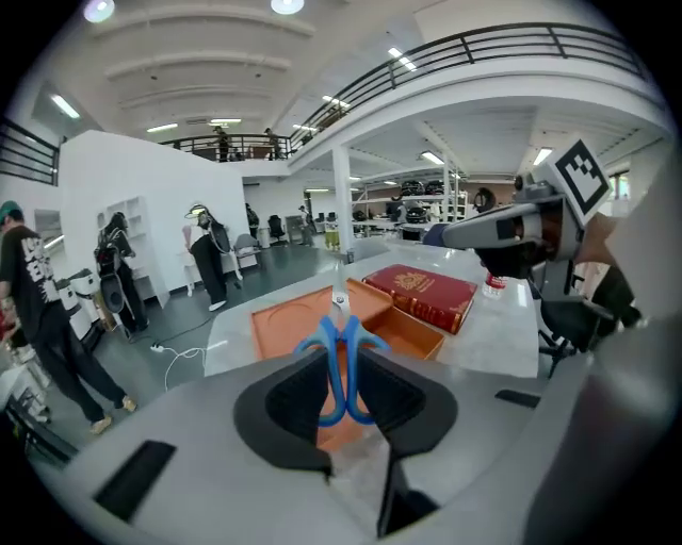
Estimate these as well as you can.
Do you think the container at (280, 328) or pixel (246, 151) is closer to the camera?
(1) pixel (246, 151)
(2) the container at (280, 328)
2
Checking: how far is pixel (423, 146) from my camera right now?
(1) 3.04 meters
(2) 4.85 meters
(3) 12.34 meters
(4) 7.74 meters
1
Would you say pixel (196, 297) lies more than 0.9 meters from where the camera is?
(1) No
(2) Yes
2
From where the camera is, is pixel (372, 319) the more distant one compared to pixel (366, 220)?
(1) Yes
(2) No
2
how far between pixel (366, 220) and the container at (280, 328)
(1) 3.43 meters
(2) 5.05 meters
(3) 1.58 meters
(4) 2.33 meters
1
Pixel (368, 134) further away than pixel (238, 148)?
(1) No
(2) Yes
1
Find the distance between pixel (372, 319) and pixel (196, 297).
(1) 26.30 meters
(2) 2.97 meters
(3) 6.15 meters
(4) 12.71 meters
2
